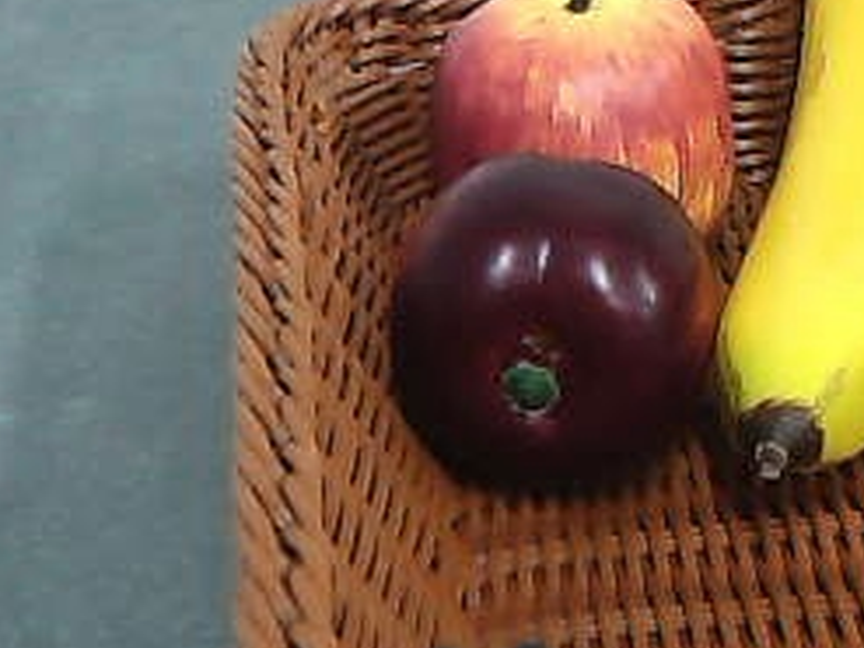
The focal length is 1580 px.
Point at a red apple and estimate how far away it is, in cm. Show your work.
Location: (582, 64)
Endpoints: (441, 62), (729, 116)
Apparent size = sqrt((729 - 441)**2 + (116 - 62)**2) = 293 px
Actual size ~ 6.6 cm
Depth = focal length * actual size / apparent size = 1580 * 6.6 / 293 = 35.6 cm
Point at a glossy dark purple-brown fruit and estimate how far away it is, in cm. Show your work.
Location: (557, 278)
Endpoints: (535, 484), (571, 161)
Apparent size = sqrt((571 - 535)**2 + (484 - 161)**2) = 325 px
Actual size ~ 6.2 cm
Depth = focal length * actual size / apparent size = 1580 * 6.2 / 325 = 30.1 cm
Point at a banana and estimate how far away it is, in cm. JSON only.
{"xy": [823, 331], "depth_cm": 29.1}
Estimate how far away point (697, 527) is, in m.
0.307
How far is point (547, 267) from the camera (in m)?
0.288
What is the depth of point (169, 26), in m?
0.559
